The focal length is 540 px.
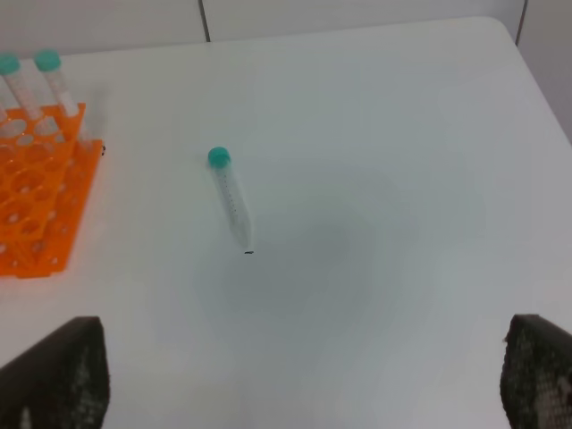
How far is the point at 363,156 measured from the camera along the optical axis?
20.45 inches

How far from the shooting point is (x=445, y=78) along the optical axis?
0.582 meters

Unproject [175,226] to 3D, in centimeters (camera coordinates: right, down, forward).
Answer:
(-9.8, 0.8, 48.8)

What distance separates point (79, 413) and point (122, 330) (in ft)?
1.103

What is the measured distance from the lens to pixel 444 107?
0.551 m

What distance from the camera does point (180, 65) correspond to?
2.135 ft

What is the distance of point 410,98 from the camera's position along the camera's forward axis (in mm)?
566

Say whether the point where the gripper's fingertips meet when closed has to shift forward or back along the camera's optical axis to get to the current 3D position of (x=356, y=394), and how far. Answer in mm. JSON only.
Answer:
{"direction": "forward", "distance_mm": 253}

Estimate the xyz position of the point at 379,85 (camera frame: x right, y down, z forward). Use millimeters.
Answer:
(104, -144, 587)

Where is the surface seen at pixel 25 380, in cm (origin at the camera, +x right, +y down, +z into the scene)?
(-4.2, 2.6, 8.8)

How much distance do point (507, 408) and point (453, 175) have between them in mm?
395

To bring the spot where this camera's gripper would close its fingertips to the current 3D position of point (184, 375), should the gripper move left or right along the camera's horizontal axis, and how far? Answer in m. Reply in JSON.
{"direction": "left", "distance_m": 0.077}

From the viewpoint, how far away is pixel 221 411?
374mm

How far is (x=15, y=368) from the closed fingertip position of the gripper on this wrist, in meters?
0.057

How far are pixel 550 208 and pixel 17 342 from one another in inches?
17.61

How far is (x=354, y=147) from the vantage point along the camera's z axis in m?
0.529

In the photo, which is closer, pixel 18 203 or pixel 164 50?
pixel 18 203

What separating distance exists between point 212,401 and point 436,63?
1.413 ft

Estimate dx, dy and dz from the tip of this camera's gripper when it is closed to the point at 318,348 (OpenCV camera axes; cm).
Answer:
(2.1, 6.5, 27.7)

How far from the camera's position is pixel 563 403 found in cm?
9.8

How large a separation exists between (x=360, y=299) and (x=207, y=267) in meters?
0.131

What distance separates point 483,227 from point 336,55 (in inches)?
11.23

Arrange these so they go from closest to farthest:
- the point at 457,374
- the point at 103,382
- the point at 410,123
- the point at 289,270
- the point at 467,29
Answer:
the point at 103,382 → the point at 457,374 → the point at 289,270 → the point at 410,123 → the point at 467,29

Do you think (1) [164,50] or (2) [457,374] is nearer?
(2) [457,374]

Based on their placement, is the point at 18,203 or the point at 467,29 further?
the point at 467,29

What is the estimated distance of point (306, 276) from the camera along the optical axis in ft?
1.438

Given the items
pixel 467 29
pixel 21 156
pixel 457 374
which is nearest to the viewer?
pixel 457 374
